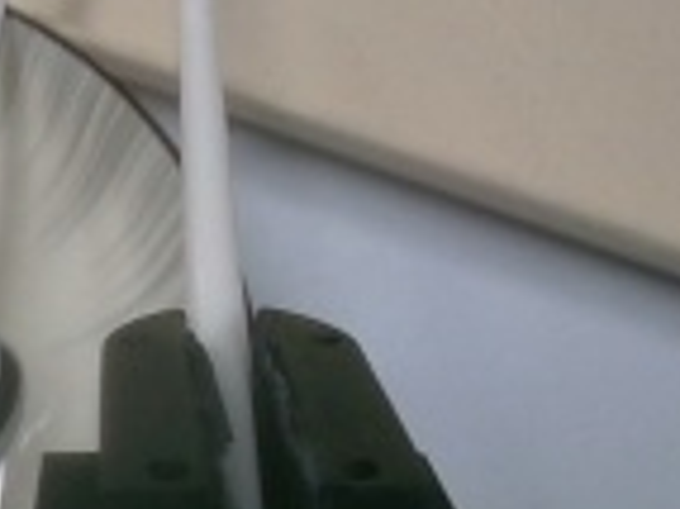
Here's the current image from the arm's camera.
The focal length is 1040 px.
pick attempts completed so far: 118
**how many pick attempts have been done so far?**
118 pick attempts

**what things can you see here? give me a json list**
["dark gripper jaws", "long white stick", "shiny pale round object with a dark rim", "beige surface", "pale blue-grey surface"]

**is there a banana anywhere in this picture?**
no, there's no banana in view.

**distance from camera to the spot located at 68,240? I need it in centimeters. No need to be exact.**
17cm.

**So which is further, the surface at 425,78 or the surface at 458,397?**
The surface at 425,78.

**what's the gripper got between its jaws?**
a long thin white stick

